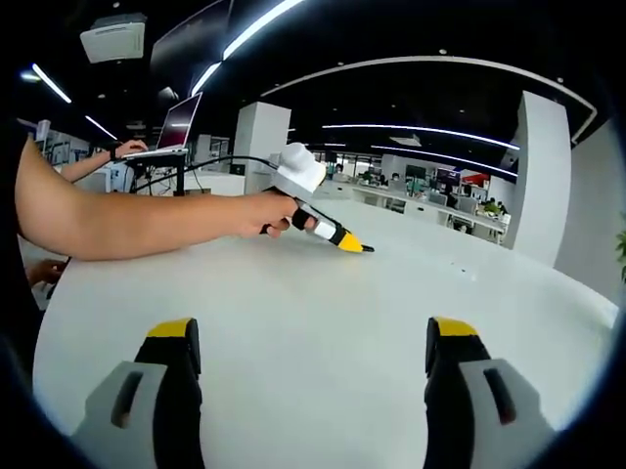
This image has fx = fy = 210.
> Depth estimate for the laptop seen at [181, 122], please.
Looks like 2.1 feet.
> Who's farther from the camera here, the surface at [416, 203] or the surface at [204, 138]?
The surface at [204, 138] is further away.
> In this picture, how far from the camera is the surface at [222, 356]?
It's 0.4 feet away.
